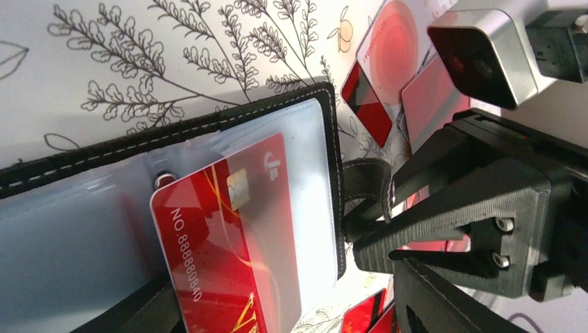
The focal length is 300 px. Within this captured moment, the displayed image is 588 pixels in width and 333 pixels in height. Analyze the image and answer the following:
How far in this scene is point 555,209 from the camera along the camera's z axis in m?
0.116

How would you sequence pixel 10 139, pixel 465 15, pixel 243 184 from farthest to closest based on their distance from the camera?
pixel 465 15
pixel 243 184
pixel 10 139

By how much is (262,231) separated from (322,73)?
7.0 centimetres

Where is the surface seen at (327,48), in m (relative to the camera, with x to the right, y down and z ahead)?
(0.014, -0.050, 0.127)

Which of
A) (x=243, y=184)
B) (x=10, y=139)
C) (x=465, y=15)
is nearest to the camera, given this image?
(x=10, y=139)

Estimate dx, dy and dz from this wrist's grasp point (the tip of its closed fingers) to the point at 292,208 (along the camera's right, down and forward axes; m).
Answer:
(-0.003, -0.018, 0.021)

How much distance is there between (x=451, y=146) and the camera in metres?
0.152

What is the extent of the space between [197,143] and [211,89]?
0.018 metres

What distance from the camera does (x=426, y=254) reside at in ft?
0.476

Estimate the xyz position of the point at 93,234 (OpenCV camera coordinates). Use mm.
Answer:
(-51, 17, 75)

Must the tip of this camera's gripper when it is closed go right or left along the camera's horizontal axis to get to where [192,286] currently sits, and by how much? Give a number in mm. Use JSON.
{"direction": "left", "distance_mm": 31}

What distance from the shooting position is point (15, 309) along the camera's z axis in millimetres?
67

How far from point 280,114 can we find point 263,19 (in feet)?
0.106

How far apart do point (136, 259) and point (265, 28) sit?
0.083 meters

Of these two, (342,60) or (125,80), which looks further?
(342,60)

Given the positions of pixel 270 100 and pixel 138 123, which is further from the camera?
pixel 270 100

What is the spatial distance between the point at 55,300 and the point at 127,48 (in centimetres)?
6.4

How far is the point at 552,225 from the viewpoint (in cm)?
12.0

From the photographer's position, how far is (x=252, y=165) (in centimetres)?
9.8

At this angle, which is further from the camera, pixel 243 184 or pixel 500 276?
pixel 500 276

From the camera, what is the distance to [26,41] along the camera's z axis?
6.2cm

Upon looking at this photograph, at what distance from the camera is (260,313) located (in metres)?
0.111

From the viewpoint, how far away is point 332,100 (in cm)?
12.7

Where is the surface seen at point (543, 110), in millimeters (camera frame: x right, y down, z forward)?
(114, -25, 137)

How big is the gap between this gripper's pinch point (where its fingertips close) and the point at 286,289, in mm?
32

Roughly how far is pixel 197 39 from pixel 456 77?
0.122m

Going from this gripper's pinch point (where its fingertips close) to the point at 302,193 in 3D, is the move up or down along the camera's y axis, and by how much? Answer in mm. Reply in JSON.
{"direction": "up", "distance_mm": 23}
